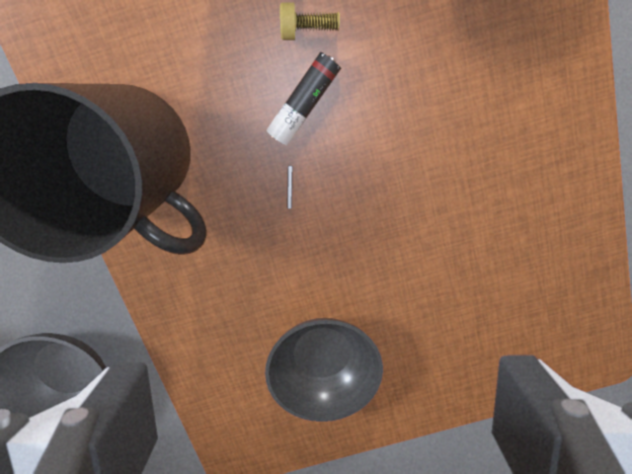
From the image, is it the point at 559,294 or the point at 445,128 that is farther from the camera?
the point at 559,294

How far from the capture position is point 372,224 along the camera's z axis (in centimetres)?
35.9

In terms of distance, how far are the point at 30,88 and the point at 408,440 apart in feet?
1.319

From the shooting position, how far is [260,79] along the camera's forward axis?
32.2cm

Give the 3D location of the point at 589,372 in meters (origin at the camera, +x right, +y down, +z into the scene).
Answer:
(0.246, 0.122, 0.412)

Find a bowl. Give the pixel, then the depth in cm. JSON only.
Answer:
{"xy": [324, 369], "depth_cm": 39.4}

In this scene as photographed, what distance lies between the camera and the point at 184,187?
0.344 meters

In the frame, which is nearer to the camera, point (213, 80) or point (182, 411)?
point (213, 80)

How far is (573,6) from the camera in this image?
316mm

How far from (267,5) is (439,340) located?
0.295 m

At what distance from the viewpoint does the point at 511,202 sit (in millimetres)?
359

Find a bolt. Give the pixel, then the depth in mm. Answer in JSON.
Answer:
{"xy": [304, 21], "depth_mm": 297}

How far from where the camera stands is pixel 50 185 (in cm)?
29.7

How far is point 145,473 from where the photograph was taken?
0.426 m

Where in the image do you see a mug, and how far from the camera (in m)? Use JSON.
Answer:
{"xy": [90, 170], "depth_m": 0.333}

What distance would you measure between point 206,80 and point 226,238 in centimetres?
11.7

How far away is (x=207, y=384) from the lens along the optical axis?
0.399m

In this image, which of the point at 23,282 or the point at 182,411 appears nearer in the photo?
the point at 23,282

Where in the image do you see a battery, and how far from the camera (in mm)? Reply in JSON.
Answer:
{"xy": [304, 98], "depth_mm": 310}

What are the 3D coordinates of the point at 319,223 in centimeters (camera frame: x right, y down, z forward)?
(0.3, -1.0, 35.7)

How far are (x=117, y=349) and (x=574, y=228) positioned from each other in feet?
1.274
